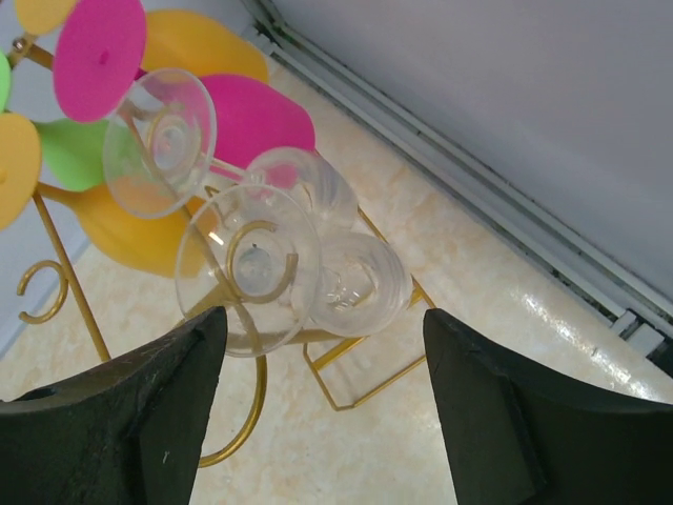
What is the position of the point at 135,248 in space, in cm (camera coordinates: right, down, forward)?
(-15.3, -0.5, 31.2)

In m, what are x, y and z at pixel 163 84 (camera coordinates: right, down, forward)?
(-0.080, -0.079, 0.190)

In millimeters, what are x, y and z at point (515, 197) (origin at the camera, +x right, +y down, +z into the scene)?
(207, -68, 472)

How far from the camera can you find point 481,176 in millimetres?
488

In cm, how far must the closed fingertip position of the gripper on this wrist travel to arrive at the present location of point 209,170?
9.4

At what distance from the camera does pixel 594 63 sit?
230 mm

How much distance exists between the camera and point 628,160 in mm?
281

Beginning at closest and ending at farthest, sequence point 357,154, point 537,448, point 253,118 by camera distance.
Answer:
point 537,448 → point 253,118 → point 357,154

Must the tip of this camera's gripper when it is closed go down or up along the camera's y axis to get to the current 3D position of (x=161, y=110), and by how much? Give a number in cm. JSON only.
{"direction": "up", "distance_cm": 8.9}

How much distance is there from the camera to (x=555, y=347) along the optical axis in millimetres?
418

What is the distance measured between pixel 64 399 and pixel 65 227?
2.359 ft

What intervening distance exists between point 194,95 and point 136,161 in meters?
0.043

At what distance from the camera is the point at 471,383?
0.323 feet

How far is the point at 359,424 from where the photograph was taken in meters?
0.477

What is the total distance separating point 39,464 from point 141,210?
147mm

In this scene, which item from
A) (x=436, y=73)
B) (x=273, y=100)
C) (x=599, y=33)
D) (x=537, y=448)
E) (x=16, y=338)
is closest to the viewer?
(x=537, y=448)

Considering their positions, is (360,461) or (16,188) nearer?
(16,188)

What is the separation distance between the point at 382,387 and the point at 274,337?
0.339 m

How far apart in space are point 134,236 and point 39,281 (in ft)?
1.743

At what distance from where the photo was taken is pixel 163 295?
60.6cm

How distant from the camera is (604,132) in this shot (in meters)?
0.276

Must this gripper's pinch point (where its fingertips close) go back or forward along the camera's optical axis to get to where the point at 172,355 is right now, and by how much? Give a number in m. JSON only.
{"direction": "back", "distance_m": 0.052}

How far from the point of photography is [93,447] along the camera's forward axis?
64 mm

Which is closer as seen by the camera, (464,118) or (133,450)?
(133,450)

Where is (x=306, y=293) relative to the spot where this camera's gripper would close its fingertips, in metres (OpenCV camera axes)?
(-0.008, -0.006, 0.014)

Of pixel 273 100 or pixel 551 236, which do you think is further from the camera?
pixel 551 236
